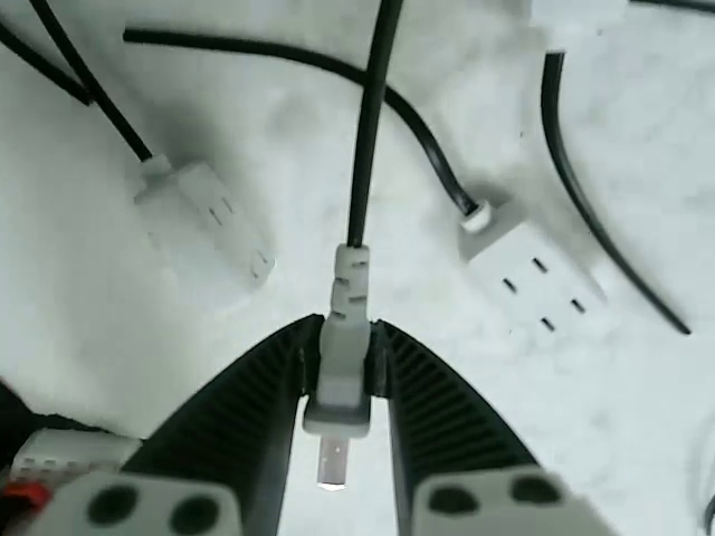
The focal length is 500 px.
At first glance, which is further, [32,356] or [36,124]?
[32,356]

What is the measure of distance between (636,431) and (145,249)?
0.749 ft

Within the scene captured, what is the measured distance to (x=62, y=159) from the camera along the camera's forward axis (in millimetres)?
180

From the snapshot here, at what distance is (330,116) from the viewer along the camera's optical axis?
169 mm

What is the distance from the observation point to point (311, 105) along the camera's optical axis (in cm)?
16.8

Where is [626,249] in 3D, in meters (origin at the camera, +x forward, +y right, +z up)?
(0.188, 0.095, 0.007)

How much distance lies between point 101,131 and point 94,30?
0.106 ft

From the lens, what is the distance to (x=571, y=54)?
15.7 cm

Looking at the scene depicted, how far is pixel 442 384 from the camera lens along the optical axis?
10.6 centimetres

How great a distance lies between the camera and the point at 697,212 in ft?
0.588

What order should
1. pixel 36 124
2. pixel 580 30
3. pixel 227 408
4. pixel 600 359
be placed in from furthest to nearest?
pixel 600 359 → pixel 36 124 → pixel 580 30 → pixel 227 408

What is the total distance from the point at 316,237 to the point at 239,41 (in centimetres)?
7.1

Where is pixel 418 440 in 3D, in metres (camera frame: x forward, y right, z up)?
(0.091, 0.009, -0.031)

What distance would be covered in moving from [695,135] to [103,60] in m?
0.195

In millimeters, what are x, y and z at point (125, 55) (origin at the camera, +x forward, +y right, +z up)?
(162, -78, 69)

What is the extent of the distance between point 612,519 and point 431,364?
0.720 feet

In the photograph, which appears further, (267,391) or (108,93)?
(108,93)

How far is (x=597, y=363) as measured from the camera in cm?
21.4

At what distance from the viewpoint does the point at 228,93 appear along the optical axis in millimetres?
167

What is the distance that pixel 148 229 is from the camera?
0.165m

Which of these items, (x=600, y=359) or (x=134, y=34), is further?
(x=600, y=359)

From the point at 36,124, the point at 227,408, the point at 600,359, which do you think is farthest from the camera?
the point at 600,359

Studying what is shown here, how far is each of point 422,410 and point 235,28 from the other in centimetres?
12.9
